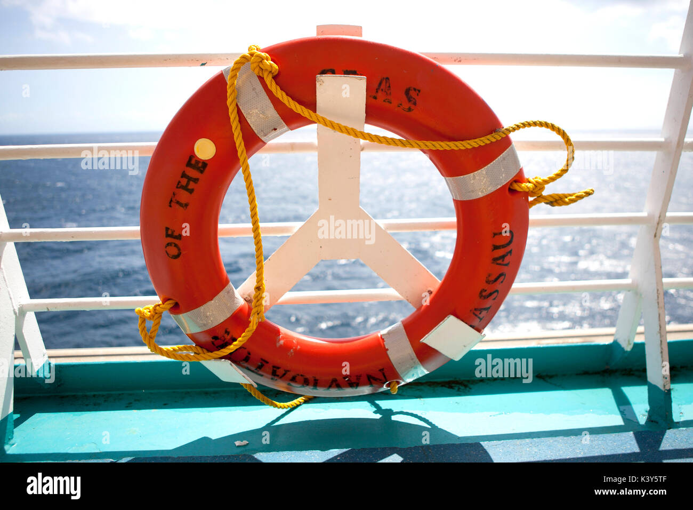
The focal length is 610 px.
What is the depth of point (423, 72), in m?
1.141
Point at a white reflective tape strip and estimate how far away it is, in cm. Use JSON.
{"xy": [257, 105], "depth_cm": 112.7}
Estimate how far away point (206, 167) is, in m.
1.132
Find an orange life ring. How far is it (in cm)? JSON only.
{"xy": [390, 108], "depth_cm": 115.6}
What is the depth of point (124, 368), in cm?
143.4
